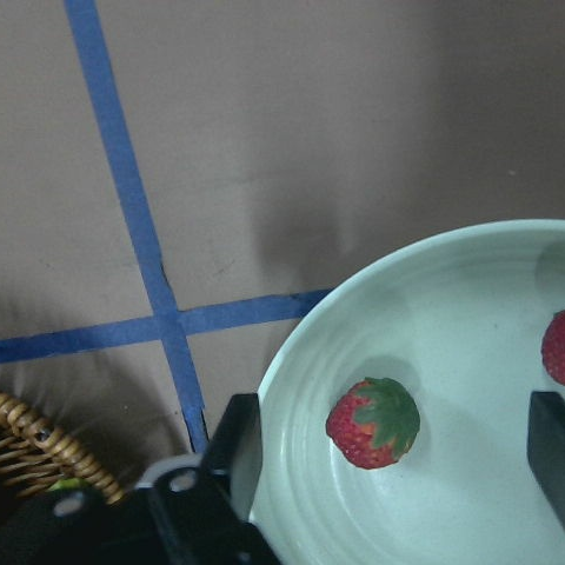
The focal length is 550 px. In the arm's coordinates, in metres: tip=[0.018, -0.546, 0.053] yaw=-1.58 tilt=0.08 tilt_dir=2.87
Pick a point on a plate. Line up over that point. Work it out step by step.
Plate: pixel (449, 314)
Where the gripper would land: (391, 350)
Offset right in the image ≈ 0.020 m
Offset up in the image ≈ 0.014 m
Image right, in the arm's axes = (cos(yaw), sin(yaw)) = (cos(-1.58), sin(-1.58)) = (-0.009, -1.000)
Image up, in the arm's axes = (-sin(yaw), cos(yaw)) = (1.000, -0.009)
Move = offset right * image right + offset up * image up = 0.020 * (-0.009, -1.000) + 0.014 * (1.000, -0.009) = (0.014, -0.020) m
New position = tip + move = (0.018, -0.546) + (0.014, -0.020) = (0.032, -0.566) m
Length of the move = sqrt(0.014^2 + (-0.020)^2) = 0.024 m
Lined up before moving (within 0.02 m)? 0.024 >= 0.02, so no
